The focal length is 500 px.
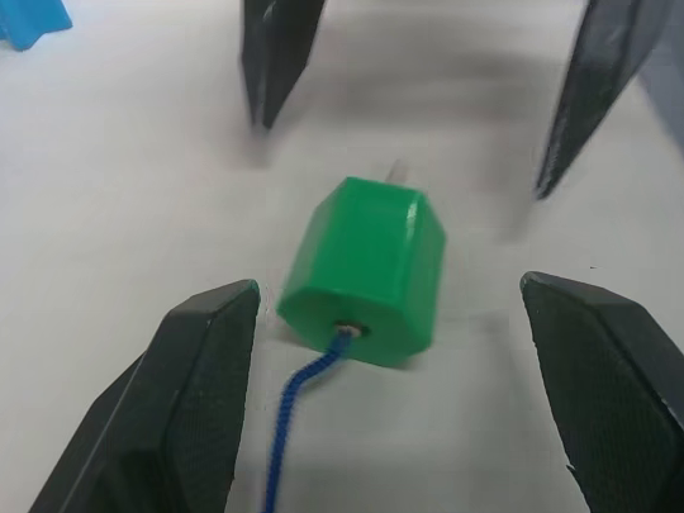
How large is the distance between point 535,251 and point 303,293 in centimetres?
6.2

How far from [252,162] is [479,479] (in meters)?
0.097

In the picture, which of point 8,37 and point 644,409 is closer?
point 644,409

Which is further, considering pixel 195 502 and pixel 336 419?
pixel 336 419

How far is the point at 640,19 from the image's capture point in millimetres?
100

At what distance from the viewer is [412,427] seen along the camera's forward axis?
100 millimetres

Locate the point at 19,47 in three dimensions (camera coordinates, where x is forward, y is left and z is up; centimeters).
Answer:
(17.2, 11.3, 7.4)

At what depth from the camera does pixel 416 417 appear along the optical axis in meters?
0.101

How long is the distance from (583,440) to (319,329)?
0.165ft

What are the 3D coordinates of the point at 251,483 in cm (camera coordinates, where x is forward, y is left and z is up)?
(9.3, 1.7, -4.2)

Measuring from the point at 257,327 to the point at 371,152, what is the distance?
61 millimetres

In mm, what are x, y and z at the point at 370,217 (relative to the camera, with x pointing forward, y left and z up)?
(100, -6, 8)

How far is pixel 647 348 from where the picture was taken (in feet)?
0.215

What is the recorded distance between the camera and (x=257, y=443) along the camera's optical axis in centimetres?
9.7

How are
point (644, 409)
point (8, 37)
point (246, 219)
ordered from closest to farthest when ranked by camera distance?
point (644, 409), point (246, 219), point (8, 37)

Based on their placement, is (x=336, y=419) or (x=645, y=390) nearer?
(x=645, y=390)

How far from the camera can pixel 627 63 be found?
10.3 centimetres

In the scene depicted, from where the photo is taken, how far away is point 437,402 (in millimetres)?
103

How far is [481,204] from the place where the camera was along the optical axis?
13.0cm

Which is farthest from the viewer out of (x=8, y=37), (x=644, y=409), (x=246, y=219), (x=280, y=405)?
(x=8, y=37)

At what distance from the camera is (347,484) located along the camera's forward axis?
0.094m

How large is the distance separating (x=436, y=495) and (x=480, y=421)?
0.017 meters
